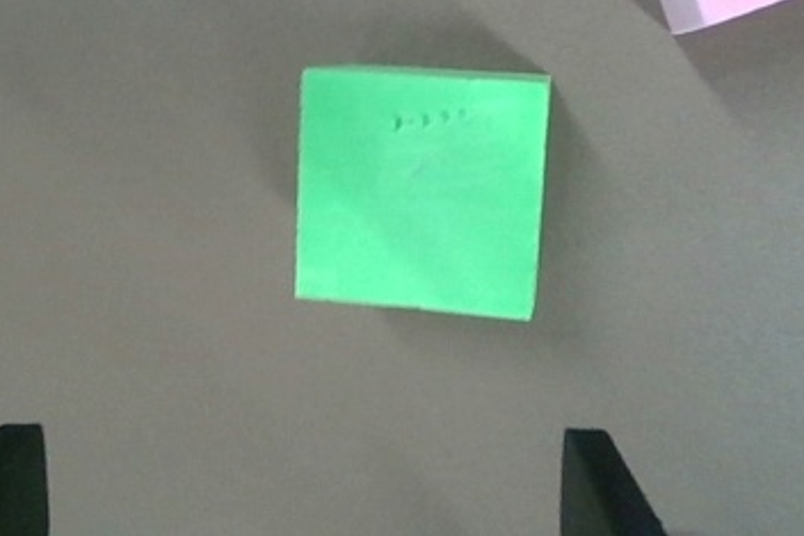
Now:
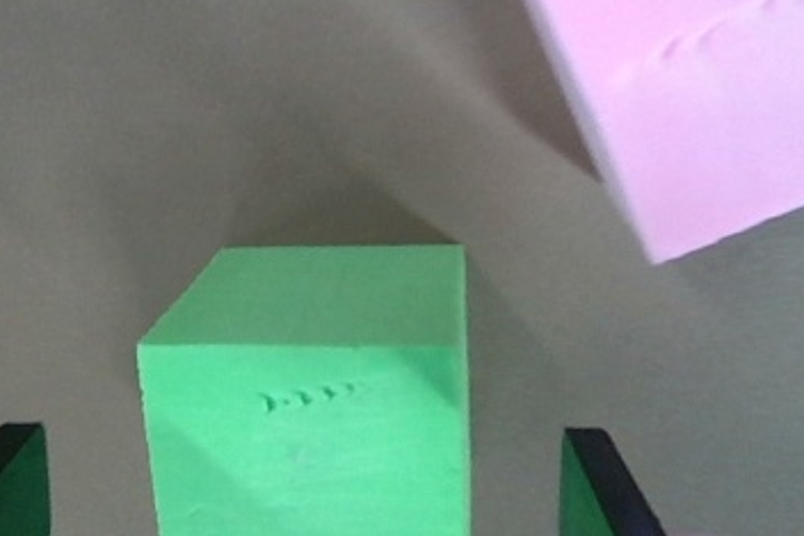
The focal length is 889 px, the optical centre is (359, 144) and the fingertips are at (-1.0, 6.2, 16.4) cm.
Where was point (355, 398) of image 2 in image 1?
[464, 121]
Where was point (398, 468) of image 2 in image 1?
[491, 183]
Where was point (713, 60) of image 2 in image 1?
out of view
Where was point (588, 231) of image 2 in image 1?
[652, 69]
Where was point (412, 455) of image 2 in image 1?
[502, 171]
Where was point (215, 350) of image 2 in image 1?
[362, 74]
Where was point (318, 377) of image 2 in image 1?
[438, 102]
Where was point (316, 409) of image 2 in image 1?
[432, 129]
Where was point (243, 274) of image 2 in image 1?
[375, 63]
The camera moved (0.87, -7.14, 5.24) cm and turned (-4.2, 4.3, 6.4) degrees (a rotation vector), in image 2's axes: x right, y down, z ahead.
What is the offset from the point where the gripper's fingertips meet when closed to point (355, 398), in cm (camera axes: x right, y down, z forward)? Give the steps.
In image 1: (464, 121)
Lens distortion: small
With the camera's turn undone = (464, 121) rotated by (4.2, -4.3, -6.4) degrees = (390, 48)
Shift in y = 48 - 398 = -350 px
Pixels from centre = 48 - 144 = -96 px
Depth = (focal length * move down - pixels from centre * move ahead) / shift = (889 * (-7.14) - (-96) * 5.24) / (-350) = (-6347.46 - (-503.04)) / (-350) = -5844.42 / (-350) = 16.7 cm
Right of the camera = (x - centre x) * depth / focal length = (355 - 359) * 16.7 / 889 = -0.1 cm
Down from the camera = (y - centre y) * depth / focal length = (398 - 144) * 16.7 / 889 = 4.8 cm
From the fingertips = (right, down, depth) - fingertips = (-0.1, 4.8, 16.7) - (-1.0, 6.2, 16.4) = (0.9, -1.4, 0.3) cm
Is that point where the fingertips would close? maybe
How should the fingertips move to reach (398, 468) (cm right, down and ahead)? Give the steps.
In image 1: (491, 183)
Lens distortion: small
With the camera's turn undone = (491, 183) rotated by (4.2, -4.3, -6.4) degrees = (423, 107)
Shift in y = 107 - 468 = -361 px
Pixels from centre = 107 - 144 = -37 px
Depth = (focal length * move down - pixels from centre * move ahead) / shift = (889 * (-7.14) - (-37) * 5.24) / (-361) = (-6347.46 - (-193.88)) / (-361) = -6153.58 / (-361) = 17.0 cm
Right of the camera = (x - centre x) * depth / focal length = (398 - 359) * 17.0 / 889 = 0.7 cm
Down from the camera = (y - centre y) * depth / focal length = (468 - 144) * 17.0 / 889 = 6.2 cm
From the fingertips = (right, down, depth) - fingertips = (0.7, 6.2, 17.0) - (-1.0, 6.2, 16.4) = (1.7, 0.0, 0.6) cm
Is that point where the fingertips would close? maybe
